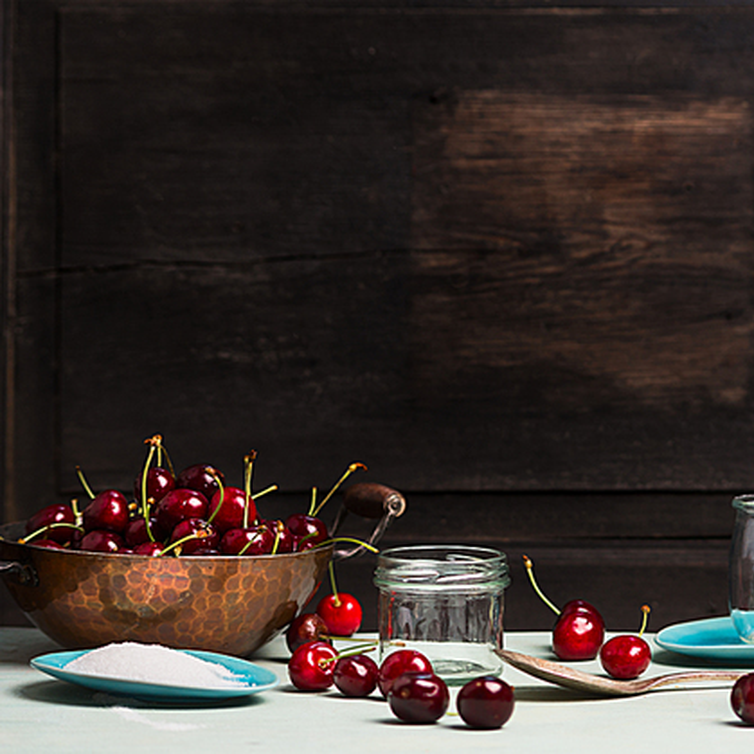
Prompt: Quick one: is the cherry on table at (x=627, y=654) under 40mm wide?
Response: yes

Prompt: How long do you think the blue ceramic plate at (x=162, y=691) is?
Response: around 116mm

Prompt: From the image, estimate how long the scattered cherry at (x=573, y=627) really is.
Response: around 66mm

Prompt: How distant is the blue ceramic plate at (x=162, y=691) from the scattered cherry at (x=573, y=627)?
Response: around 232mm

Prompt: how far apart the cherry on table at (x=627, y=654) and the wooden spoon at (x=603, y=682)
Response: around 39mm

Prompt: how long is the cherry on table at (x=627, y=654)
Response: around 38mm

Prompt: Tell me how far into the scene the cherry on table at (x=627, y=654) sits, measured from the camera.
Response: around 822mm

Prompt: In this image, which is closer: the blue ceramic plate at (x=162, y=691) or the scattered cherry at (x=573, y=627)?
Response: the blue ceramic plate

